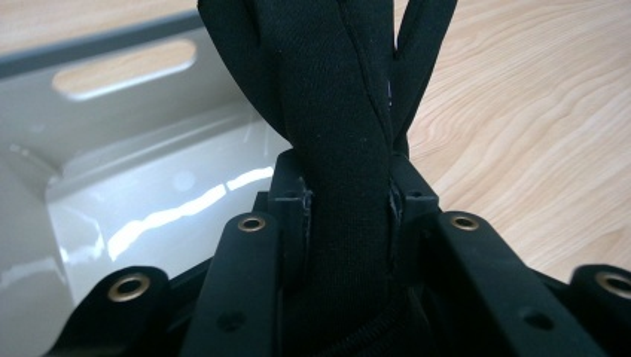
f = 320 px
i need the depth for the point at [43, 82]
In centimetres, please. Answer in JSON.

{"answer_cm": 17.7}

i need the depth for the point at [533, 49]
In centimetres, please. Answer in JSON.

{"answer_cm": 37.3}

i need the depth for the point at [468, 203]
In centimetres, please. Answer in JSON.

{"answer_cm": 26.9}

